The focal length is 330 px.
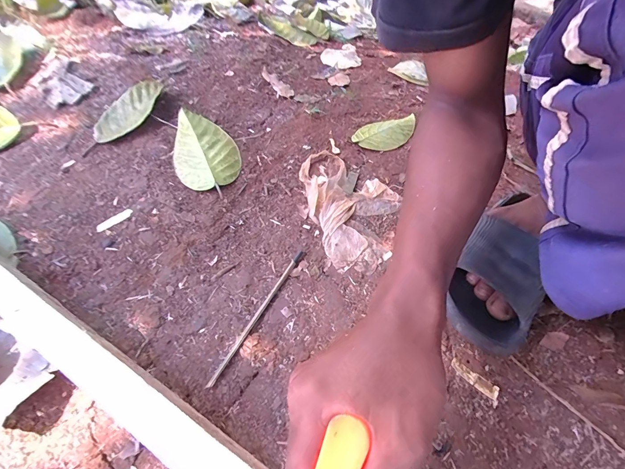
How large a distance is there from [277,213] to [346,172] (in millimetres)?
131

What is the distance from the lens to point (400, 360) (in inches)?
6.94

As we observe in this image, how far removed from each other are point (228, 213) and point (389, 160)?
27.7 centimetres

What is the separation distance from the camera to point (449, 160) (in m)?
0.270

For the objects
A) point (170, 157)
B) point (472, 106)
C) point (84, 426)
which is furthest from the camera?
point (170, 157)

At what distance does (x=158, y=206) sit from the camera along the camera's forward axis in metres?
0.499

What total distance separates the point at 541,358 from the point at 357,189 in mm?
311

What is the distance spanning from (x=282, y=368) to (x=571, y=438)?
29.8cm

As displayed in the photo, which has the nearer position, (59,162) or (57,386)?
(57,386)

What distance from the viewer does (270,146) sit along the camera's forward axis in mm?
566

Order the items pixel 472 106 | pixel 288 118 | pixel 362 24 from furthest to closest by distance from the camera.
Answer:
pixel 362 24 > pixel 288 118 > pixel 472 106

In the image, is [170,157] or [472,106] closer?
[472,106]

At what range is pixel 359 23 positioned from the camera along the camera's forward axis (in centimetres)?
172.3

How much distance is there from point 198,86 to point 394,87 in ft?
1.518

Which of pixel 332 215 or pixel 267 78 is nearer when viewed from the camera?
pixel 332 215

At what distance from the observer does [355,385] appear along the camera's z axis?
168 millimetres

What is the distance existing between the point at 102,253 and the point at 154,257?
80 millimetres

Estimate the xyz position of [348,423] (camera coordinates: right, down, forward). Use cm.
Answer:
(1.8, 9.5, 16.3)

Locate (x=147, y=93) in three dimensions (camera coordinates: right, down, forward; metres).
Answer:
(-0.334, -0.286, 0.661)

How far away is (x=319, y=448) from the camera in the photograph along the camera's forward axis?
0.547ft

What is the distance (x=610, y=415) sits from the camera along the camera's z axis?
33.4 cm

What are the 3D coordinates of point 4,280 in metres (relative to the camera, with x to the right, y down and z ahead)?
(-0.369, 0.055, 0.390)

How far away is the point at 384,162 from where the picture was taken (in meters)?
0.541
